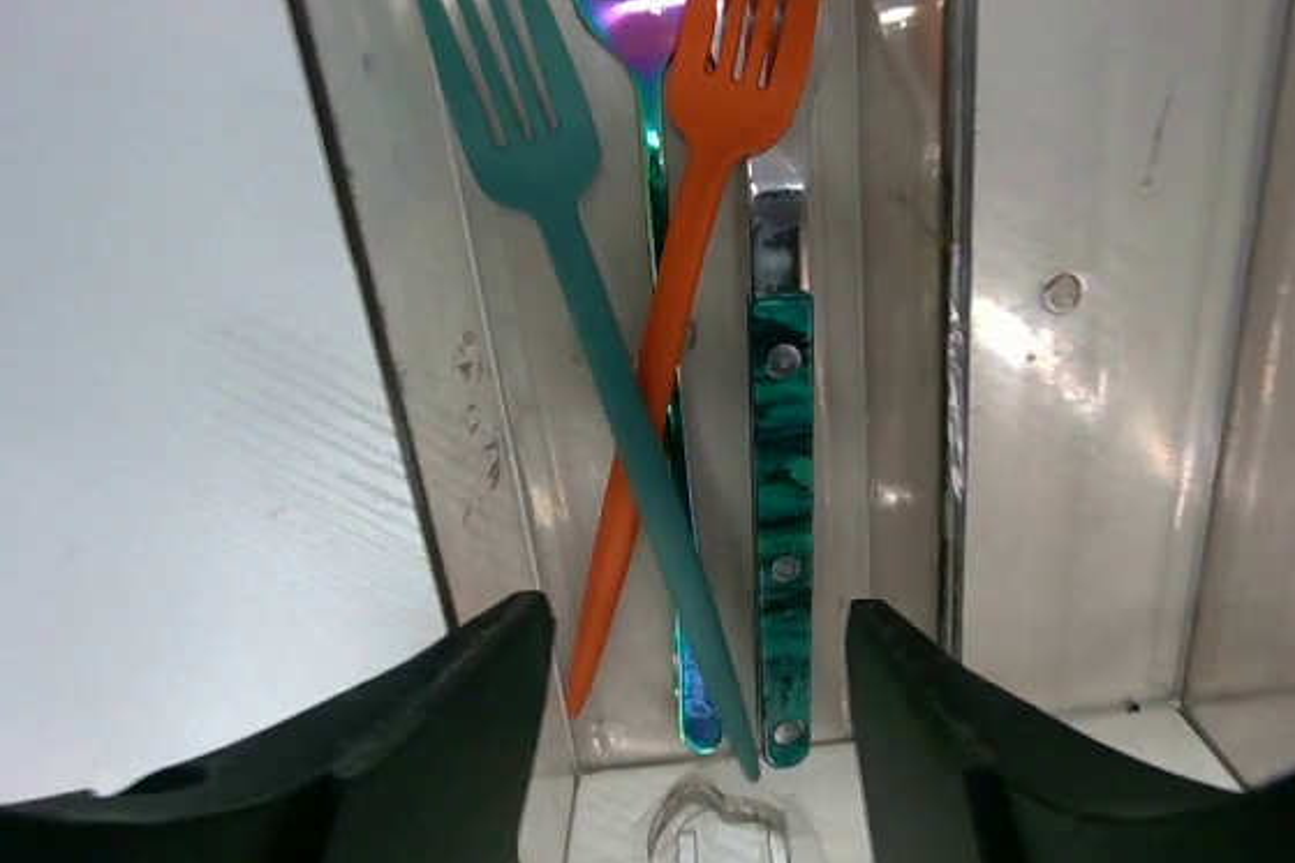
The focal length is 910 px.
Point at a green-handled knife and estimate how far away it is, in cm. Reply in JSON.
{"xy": [785, 498], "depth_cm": 18.5}
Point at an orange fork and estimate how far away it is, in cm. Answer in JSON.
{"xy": [734, 82], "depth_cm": 15.3}
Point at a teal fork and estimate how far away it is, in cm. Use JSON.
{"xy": [588, 292], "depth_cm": 16.4}
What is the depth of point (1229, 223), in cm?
18.0
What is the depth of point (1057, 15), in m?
0.162
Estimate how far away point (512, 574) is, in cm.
20.3
